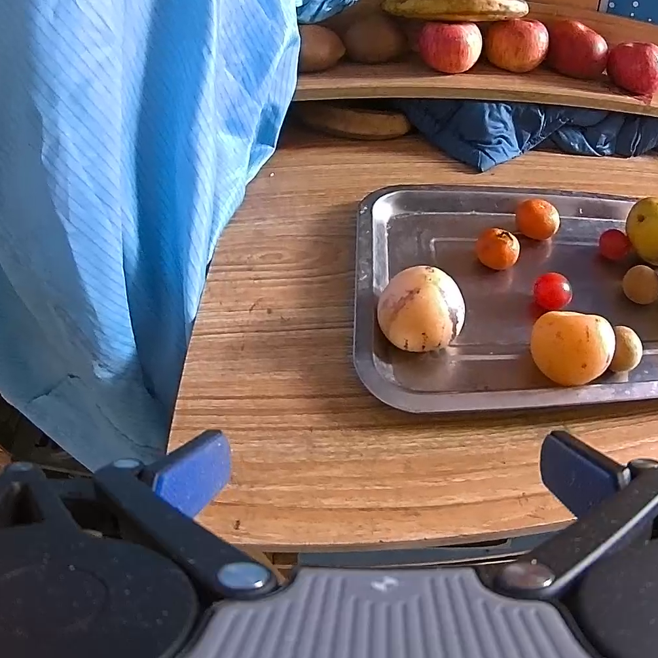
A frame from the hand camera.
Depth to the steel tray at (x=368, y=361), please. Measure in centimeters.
It's 25.8 cm away.
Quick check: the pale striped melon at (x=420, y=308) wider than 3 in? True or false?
false
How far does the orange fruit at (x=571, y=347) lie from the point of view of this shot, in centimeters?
The camera is 23.8 cm from the orange fruit at (x=571, y=347).
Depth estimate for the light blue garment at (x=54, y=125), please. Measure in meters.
Somewhere near 0.188 m.
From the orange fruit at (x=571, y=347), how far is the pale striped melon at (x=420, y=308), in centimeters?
Straight line: 8.2 cm.
